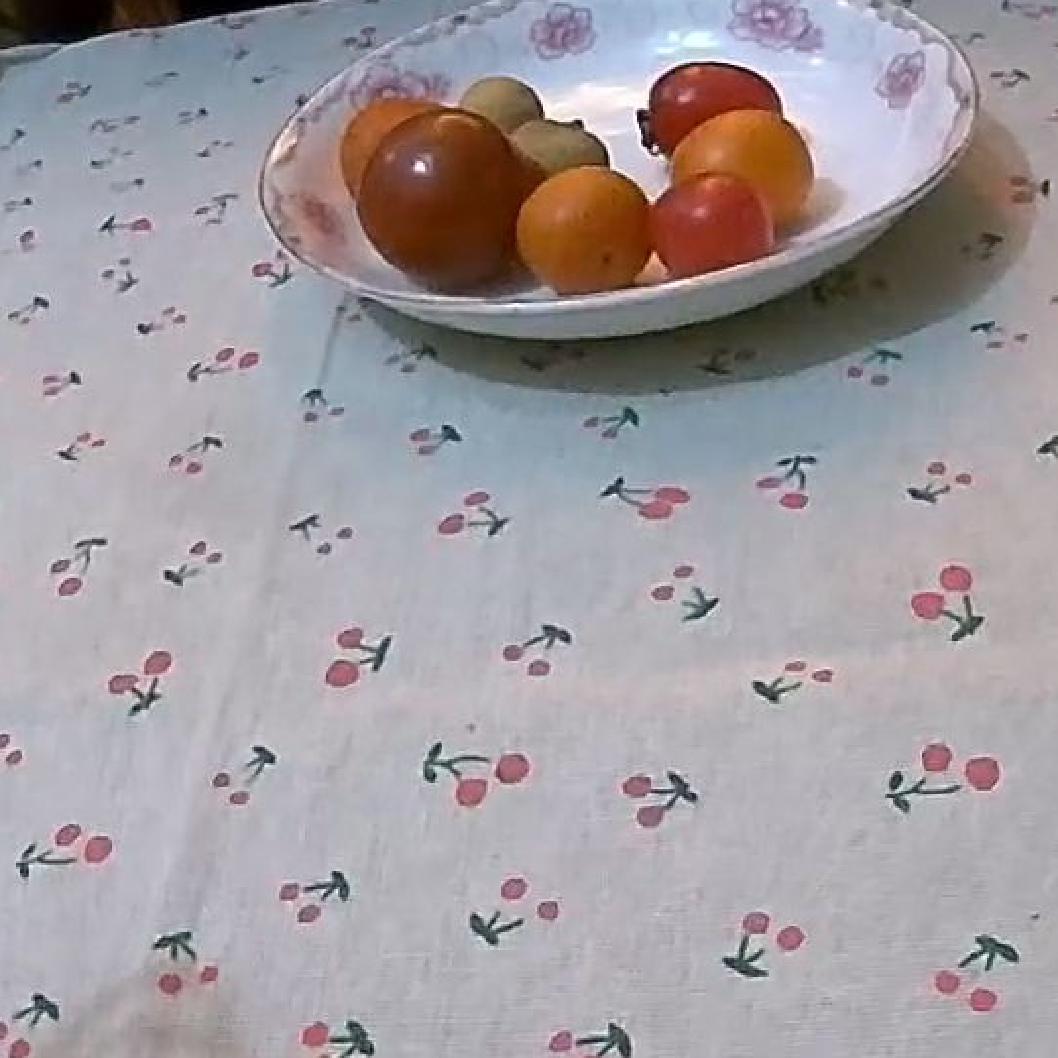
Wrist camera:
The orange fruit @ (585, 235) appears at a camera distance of 31.4 centimeters.
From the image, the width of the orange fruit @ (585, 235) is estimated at 3.0 centimeters.
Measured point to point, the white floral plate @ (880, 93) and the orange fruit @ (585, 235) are 10.7 centimeters apart.
